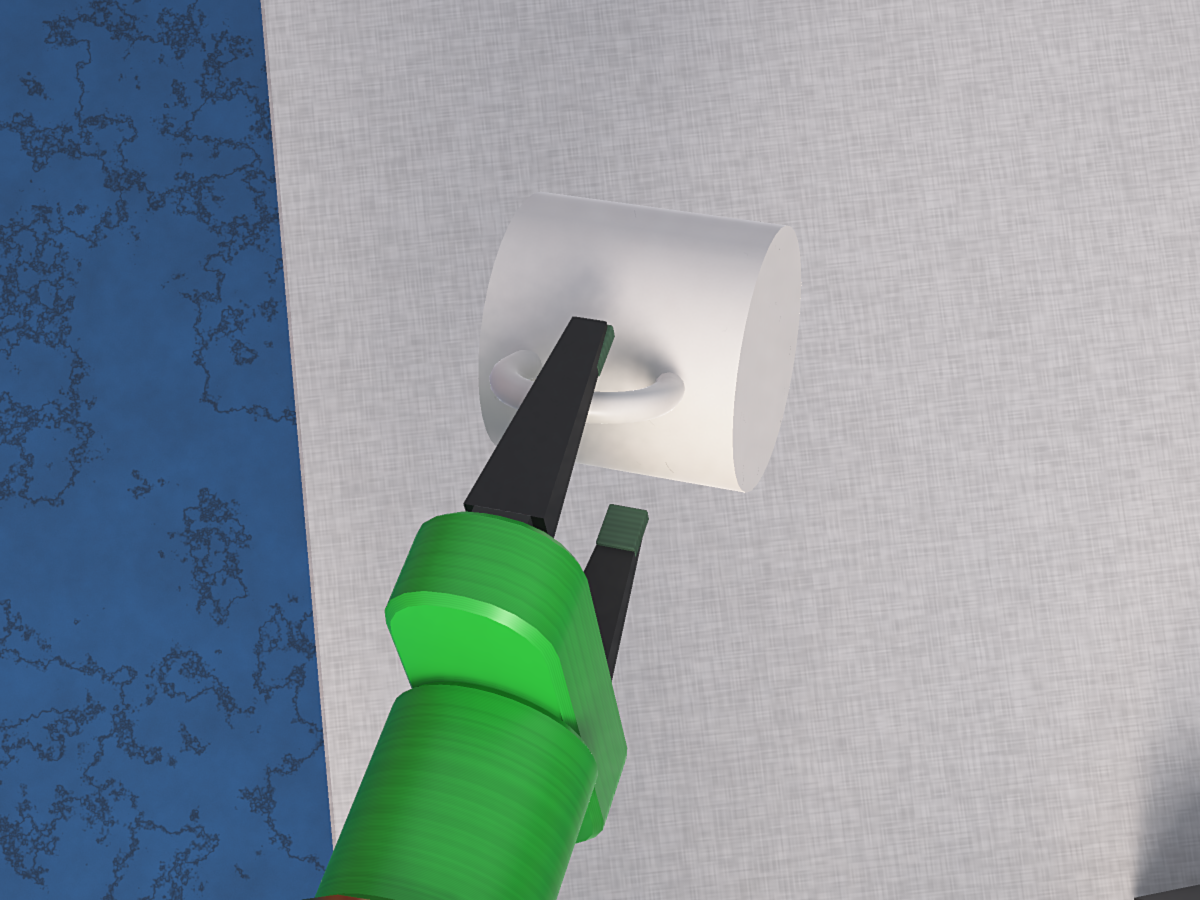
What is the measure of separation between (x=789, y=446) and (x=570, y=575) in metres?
0.462

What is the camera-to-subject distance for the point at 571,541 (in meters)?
1.013

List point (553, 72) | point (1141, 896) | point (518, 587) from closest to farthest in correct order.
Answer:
point (518, 587) < point (1141, 896) < point (553, 72)

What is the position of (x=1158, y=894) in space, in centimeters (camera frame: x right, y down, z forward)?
(26.4, 21.0, 97.7)

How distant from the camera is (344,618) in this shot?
1.007 metres

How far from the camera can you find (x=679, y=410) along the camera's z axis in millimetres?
654

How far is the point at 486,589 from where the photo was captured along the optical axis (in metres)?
0.557

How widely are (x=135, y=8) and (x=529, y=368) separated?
4.375 feet

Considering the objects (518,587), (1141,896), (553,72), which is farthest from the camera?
(553,72)

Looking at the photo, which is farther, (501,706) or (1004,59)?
(1004,59)

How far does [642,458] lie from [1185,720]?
1.449 feet

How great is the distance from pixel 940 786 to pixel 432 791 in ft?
1.578

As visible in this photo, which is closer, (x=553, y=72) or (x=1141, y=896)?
(x=1141, y=896)

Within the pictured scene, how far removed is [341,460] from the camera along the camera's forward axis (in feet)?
3.345

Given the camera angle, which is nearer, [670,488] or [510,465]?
[510,465]

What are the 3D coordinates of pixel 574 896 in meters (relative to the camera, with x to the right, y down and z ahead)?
(-0.012, 0.213, 0.985)

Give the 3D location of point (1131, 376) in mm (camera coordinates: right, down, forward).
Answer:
(264, -37, 1029)

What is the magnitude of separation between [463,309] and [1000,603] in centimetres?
30.2

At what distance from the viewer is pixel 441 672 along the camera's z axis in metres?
0.590

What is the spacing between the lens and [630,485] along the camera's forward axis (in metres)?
1.018

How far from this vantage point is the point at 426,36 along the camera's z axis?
1.056m

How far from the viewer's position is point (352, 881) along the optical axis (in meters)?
0.558

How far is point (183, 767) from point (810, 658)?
0.902 m
